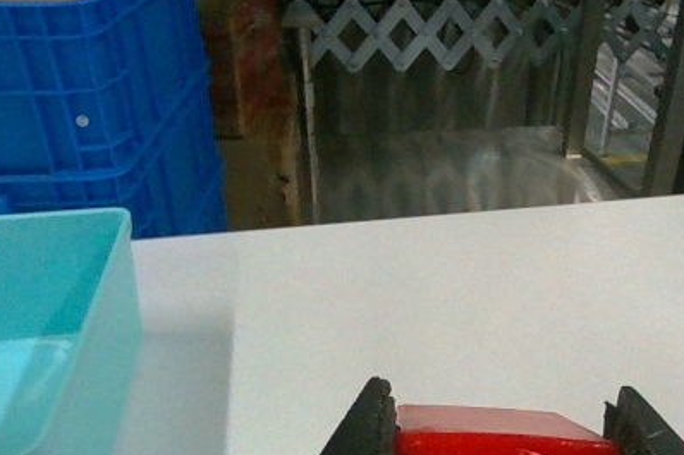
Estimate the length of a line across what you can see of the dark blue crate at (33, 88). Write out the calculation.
True size ≈ 15.6 cm
Endpoints: (21, 3), (46, 172)
Size in the image = √((46 - 21)² + (172 - 3)²) = 171 px
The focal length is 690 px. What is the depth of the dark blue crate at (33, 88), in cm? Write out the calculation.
Depth = focal length × true size / size in the image = 690 × 15.6 / 171 = 62.9 cm
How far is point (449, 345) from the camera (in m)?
0.54
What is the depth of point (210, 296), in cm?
57.6
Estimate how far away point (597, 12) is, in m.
1.36
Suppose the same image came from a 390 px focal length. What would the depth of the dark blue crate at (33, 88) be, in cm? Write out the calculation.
Depth = focal length × true size / size in the image = 390 × 15.6 / 171 = 35.6 cm
